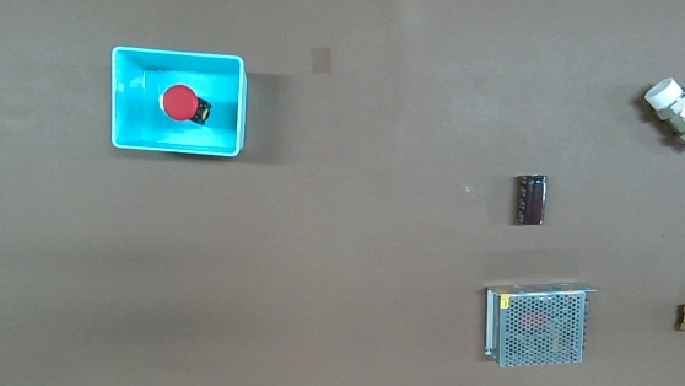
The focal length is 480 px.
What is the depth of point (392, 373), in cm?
66.2
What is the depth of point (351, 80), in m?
0.590
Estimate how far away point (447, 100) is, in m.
0.594
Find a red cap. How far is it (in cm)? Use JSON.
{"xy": [182, 103], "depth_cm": 52.0}
